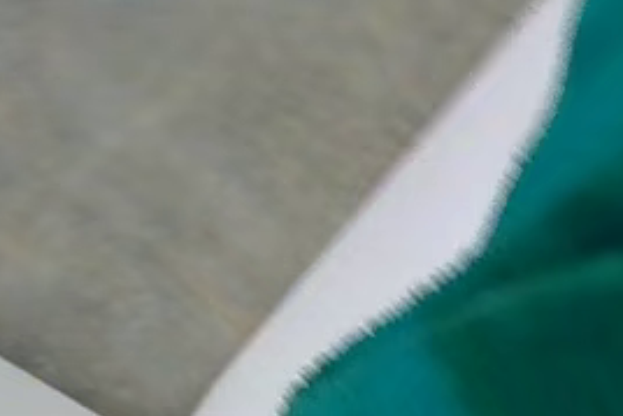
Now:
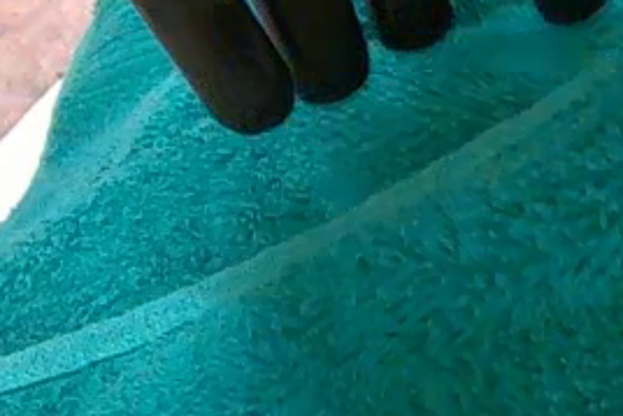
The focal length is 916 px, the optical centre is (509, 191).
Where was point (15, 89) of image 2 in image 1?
[492, 20]
